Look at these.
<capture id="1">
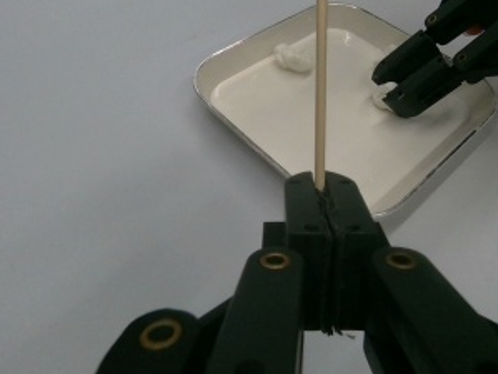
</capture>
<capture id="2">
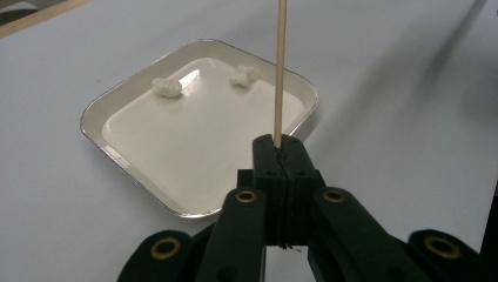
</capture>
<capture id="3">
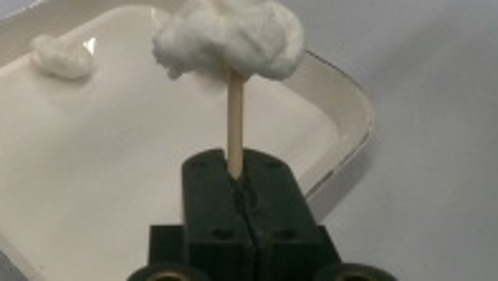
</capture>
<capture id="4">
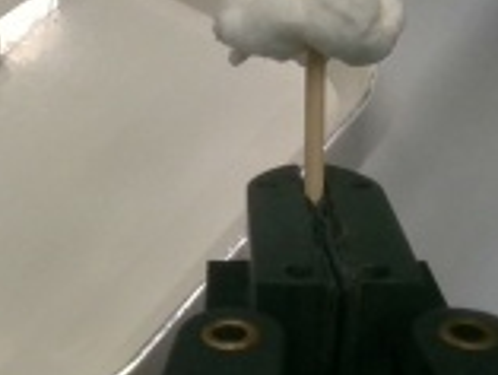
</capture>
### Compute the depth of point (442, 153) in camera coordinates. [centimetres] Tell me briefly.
About 20.5cm from the camera.

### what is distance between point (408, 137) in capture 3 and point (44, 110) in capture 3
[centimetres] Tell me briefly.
roughly 15.4cm

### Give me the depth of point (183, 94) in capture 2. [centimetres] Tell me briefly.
23.5cm, roughly.

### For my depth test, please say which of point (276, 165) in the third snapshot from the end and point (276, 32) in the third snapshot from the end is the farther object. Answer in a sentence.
Point (276, 32) in the third snapshot from the end is the more distant one.

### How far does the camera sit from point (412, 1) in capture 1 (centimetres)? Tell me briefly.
30.7cm, roughly.

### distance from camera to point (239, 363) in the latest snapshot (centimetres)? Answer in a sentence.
The depth is 6.8cm.

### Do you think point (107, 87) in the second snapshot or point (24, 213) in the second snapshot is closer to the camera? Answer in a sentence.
Point (24, 213) in the second snapshot sits closer.

